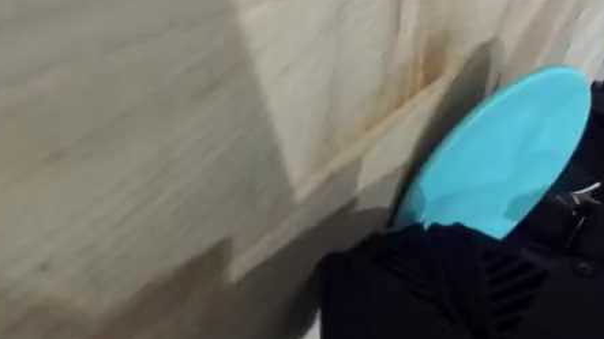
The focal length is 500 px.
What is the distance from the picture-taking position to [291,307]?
14.9 cm

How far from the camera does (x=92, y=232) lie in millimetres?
71

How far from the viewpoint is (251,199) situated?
0.337 ft

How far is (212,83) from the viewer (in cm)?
7.8

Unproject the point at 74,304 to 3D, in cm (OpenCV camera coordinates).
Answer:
(-3.4, 2.0, 7.3)

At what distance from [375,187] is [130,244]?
105mm

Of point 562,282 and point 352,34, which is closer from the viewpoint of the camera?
point 352,34

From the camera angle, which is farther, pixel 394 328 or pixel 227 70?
pixel 394 328

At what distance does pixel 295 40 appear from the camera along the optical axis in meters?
0.091

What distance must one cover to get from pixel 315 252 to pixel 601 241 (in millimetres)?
520

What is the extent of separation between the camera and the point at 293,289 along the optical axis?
142mm

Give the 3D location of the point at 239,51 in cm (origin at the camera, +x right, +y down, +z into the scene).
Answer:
(-1.0, -1.9, 8.0)

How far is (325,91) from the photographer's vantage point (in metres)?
0.109

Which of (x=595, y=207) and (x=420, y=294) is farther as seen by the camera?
(x=595, y=207)

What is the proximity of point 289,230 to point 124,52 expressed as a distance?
71 mm

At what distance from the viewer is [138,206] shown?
2.99 inches
